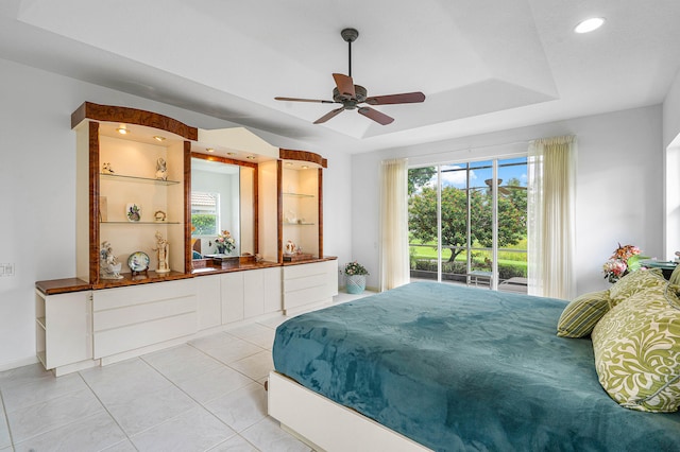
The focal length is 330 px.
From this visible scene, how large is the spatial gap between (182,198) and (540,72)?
404 centimetres

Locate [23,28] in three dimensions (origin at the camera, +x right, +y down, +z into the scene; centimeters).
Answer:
(-238, -149, 247)

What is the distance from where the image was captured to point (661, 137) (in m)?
3.88

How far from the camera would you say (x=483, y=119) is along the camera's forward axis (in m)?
4.43

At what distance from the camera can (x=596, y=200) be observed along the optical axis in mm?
4273

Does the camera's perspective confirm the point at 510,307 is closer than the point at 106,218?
Yes

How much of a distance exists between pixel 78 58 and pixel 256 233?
2.84m

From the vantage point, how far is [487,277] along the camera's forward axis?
5438 millimetres

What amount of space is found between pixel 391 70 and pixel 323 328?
9.88ft

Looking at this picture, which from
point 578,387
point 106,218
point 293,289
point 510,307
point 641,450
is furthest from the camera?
point 293,289

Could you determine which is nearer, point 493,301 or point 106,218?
point 493,301

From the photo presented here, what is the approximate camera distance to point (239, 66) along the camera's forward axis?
346cm

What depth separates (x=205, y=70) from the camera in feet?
10.9

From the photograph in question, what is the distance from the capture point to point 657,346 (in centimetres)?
114

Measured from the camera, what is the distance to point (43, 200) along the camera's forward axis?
3.14 meters

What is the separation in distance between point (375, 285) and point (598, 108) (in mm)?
4362

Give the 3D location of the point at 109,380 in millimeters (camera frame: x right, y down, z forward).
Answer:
(-1973, 1326, 2824)

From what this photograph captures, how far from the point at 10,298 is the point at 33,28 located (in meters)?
2.31

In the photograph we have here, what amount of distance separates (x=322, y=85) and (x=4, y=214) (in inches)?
133

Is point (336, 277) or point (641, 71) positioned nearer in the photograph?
point (641, 71)

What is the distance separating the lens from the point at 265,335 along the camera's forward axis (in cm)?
393

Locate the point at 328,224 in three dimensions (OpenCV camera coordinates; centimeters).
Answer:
(-21, -3, 626)

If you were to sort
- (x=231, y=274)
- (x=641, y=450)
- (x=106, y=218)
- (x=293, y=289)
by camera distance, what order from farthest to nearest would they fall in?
(x=293, y=289)
(x=231, y=274)
(x=106, y=218)
(x=641, y=450)
